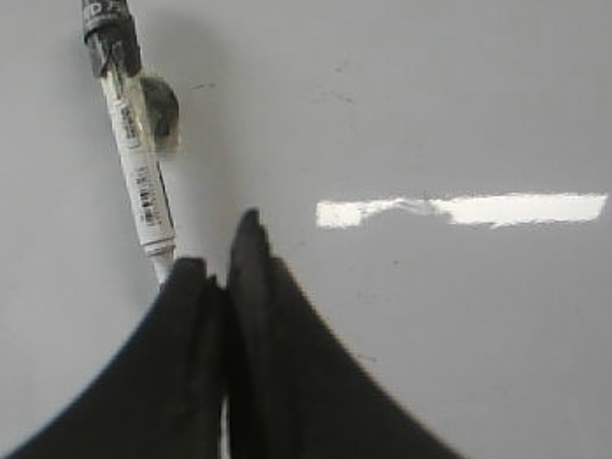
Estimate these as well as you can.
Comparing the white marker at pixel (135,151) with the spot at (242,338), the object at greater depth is the white marker at pixel (135,151).
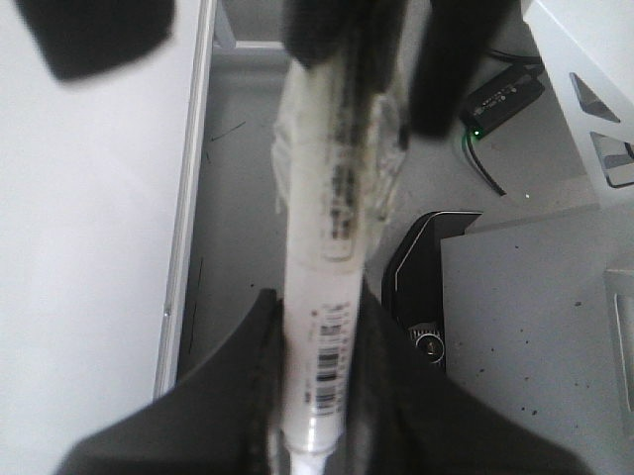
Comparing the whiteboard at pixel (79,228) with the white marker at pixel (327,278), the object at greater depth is the whiteboard.
